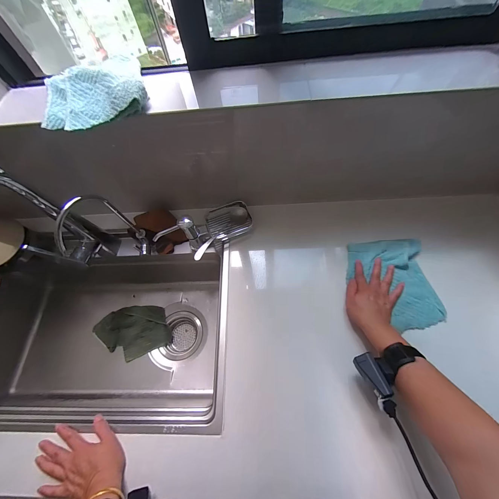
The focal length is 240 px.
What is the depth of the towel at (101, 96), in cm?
43.4
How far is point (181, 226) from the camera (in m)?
0.591
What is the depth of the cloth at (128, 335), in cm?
73.1
